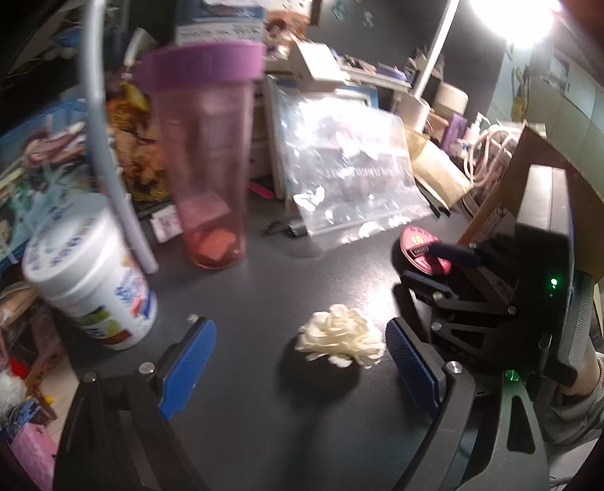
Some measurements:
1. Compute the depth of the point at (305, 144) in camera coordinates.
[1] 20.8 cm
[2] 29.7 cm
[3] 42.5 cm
[1]
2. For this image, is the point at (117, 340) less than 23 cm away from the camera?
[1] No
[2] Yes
[2]
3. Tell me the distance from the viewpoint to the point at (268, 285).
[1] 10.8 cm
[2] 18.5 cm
[2]
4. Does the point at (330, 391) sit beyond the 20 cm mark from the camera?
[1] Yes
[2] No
[2]
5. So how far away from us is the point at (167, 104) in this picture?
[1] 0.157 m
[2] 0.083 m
[2]
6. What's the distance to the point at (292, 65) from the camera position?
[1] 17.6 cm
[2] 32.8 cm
[1]
